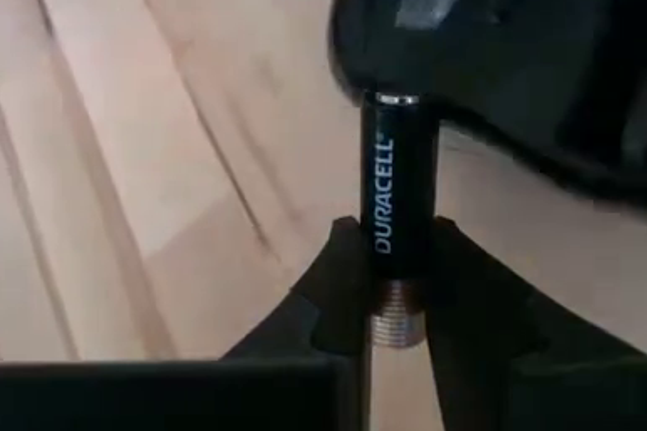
Query: How wide is the black-and-copper Duracell battery from the gripper's point of view, in inches? Just the number.
Result: 0.4
Query: The black-and-copper Duracell battery — how long is it, in inches? Just the number.
Result: 1.6
Query: Range to the black-and-copper Duracell battery, in inches? Just the number.
Result: 3.2
